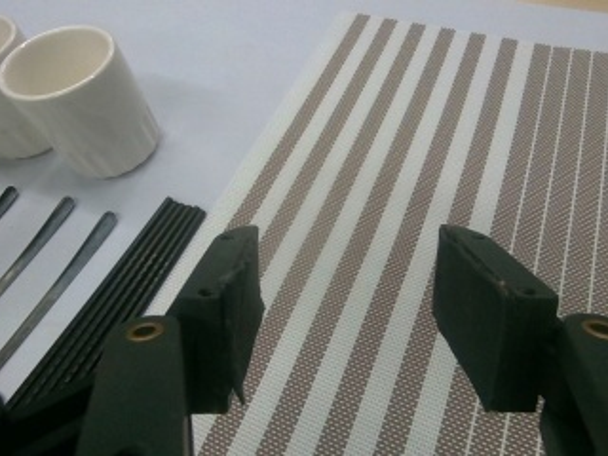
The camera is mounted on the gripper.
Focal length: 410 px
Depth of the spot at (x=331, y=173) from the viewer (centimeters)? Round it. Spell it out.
twenty-five centimetres
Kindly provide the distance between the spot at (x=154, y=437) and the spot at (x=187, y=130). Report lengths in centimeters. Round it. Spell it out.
twenty-six centimetres
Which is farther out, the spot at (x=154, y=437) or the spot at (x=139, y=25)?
the spot at (x=139, y=25)
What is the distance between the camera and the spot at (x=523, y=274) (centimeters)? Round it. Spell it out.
eight centimetres
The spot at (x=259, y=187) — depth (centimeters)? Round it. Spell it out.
twenty-five centimetres
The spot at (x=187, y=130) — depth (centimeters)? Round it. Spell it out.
twenty-eight centimetres
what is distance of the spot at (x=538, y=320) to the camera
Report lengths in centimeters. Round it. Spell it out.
seven centimetres
